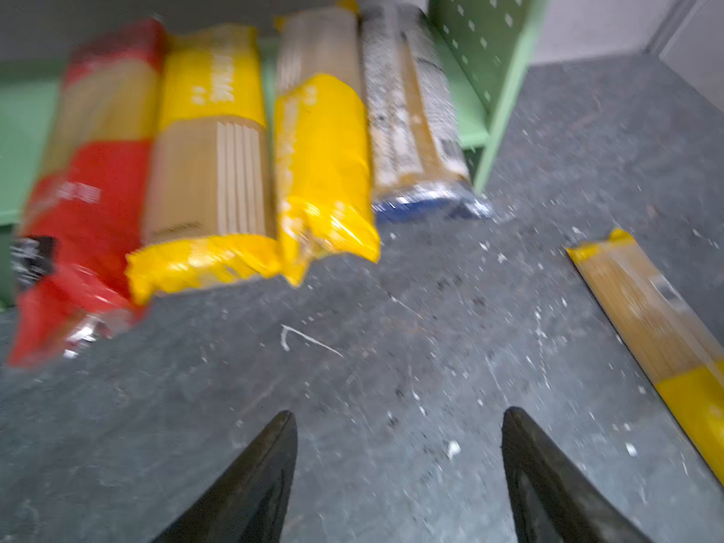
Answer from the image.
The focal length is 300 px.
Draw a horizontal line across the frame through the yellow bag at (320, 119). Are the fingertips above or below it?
Below.
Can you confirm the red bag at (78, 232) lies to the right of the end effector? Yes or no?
No.
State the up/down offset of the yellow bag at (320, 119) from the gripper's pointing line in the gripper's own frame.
7.4 cm up.
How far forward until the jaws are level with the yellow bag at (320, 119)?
16.8 cm.
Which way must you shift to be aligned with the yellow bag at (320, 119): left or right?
Left.
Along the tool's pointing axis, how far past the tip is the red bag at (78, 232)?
9.1 cm.
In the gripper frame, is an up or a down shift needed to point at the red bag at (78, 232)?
Up.
